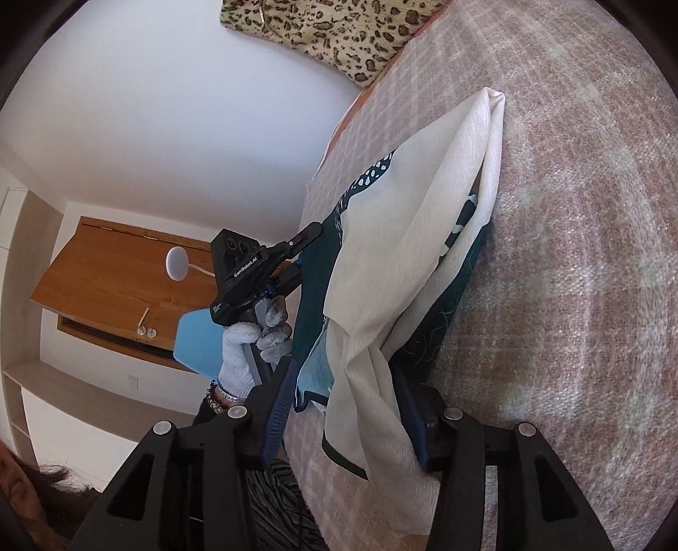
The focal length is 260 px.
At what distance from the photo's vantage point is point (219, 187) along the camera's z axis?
103.9 cm

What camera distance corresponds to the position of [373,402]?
87 millimetres

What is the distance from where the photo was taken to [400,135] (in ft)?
0.684

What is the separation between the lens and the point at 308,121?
23.78 inches

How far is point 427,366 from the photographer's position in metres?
0.122

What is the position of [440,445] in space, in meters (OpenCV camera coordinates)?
(0.030, 0.045, 0.065)

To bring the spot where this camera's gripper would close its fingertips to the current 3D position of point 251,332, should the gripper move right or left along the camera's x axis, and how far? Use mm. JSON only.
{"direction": "left", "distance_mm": 106}

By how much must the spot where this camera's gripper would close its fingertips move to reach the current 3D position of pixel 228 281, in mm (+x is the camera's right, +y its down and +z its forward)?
(-128, -51, 145)

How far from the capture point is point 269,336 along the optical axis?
0.298m

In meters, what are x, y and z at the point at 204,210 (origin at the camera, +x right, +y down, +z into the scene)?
(-0.799, -0.485, 1.327)

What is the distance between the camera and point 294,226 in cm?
144.4

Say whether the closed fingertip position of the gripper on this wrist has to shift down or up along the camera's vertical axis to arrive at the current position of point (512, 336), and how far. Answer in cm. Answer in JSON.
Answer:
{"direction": "up", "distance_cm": 2.0}

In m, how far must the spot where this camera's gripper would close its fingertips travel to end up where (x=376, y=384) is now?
0.036

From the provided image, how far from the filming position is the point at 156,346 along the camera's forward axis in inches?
41.65

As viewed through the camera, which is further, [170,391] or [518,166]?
[170,391]

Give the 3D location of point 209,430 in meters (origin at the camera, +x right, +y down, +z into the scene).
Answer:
(-0.041, 0.043, 0.066)

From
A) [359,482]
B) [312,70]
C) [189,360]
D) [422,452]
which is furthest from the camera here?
[189,360]

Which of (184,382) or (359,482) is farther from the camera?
(184,382)

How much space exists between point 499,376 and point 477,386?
1.2 centimetres

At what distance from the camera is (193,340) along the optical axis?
107.4 centimetres

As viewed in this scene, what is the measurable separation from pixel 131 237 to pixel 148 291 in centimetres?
49.5

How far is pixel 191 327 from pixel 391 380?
4.089 feet

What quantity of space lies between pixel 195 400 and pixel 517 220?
194.3 cm

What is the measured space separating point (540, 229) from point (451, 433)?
0.083 meters

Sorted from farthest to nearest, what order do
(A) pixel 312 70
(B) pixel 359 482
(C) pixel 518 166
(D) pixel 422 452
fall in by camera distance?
1. (A) pixel 312 70
2. (B) pixel 359 482
3. (C) pixel 518 166
4. (D) pixel 422 452

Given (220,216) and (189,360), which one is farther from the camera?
(220,216)

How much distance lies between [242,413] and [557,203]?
0.137m
